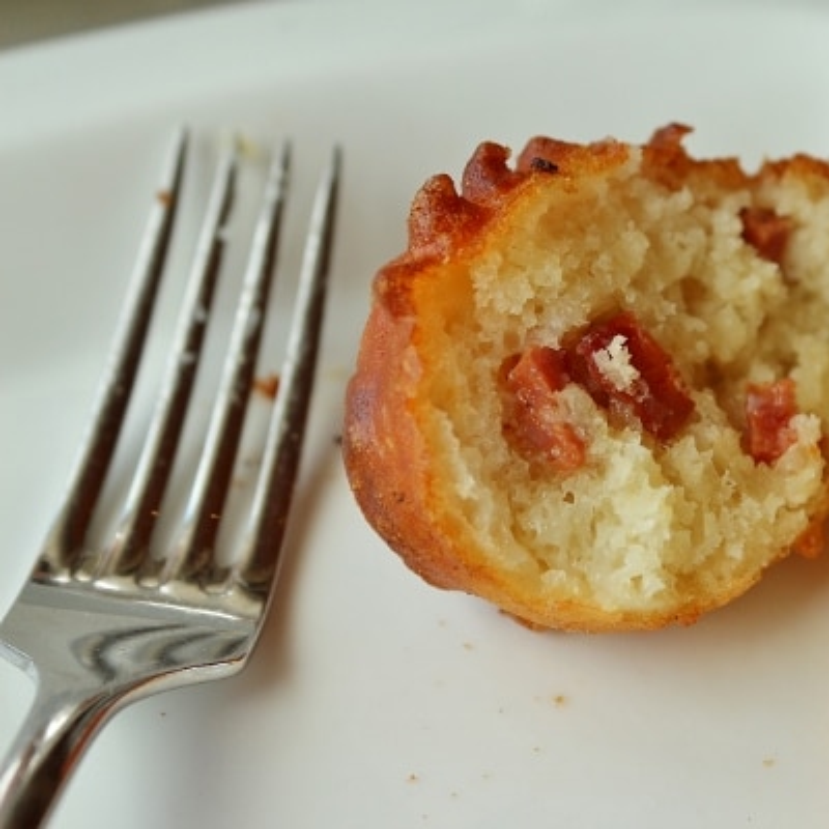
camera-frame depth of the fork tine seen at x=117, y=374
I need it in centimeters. 18.6
